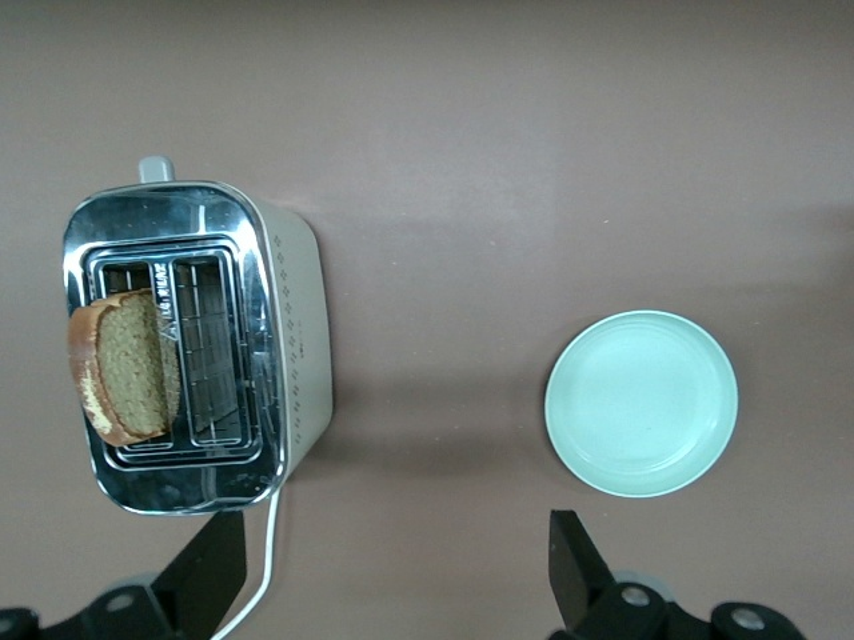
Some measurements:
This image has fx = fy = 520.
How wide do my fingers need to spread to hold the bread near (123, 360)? 66 mm
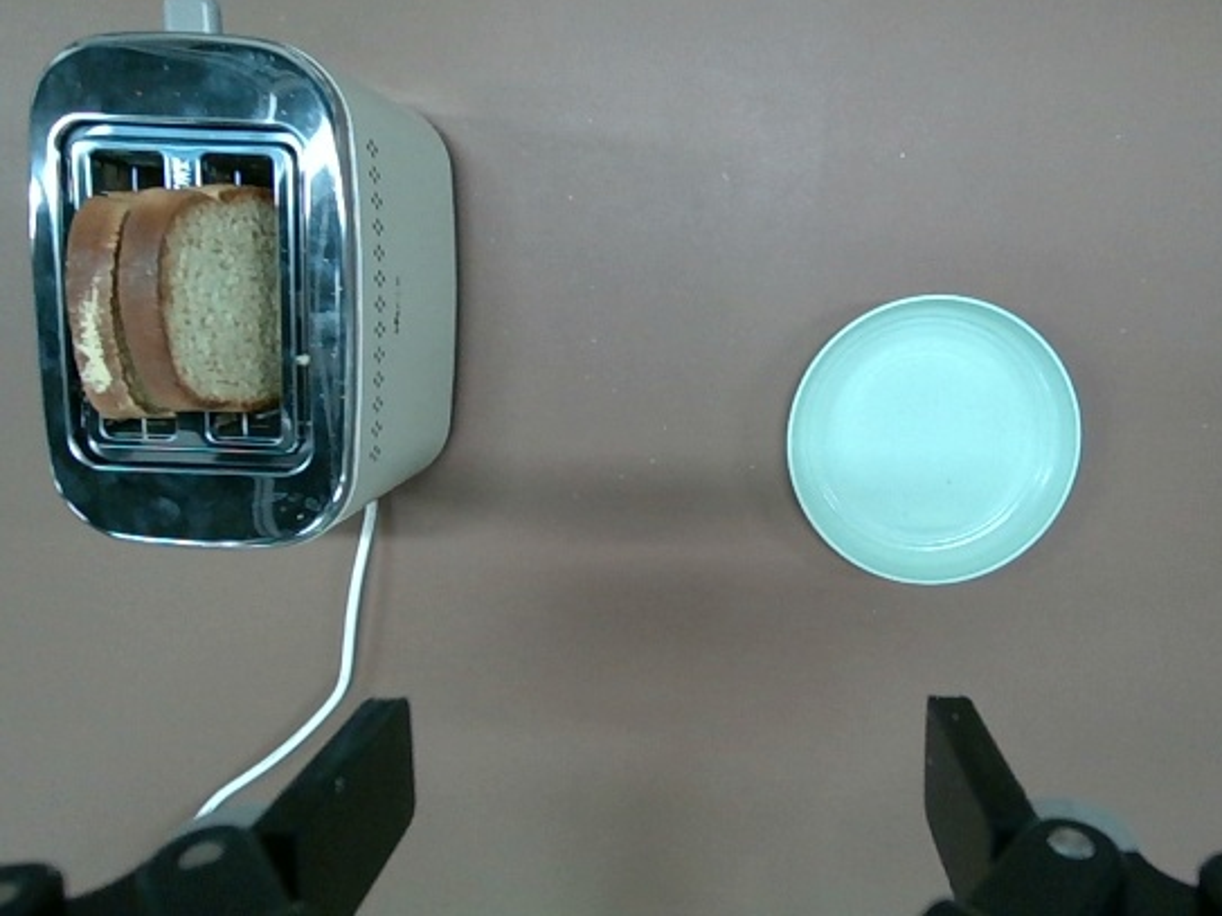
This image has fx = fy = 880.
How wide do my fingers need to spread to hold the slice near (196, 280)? 76 mm
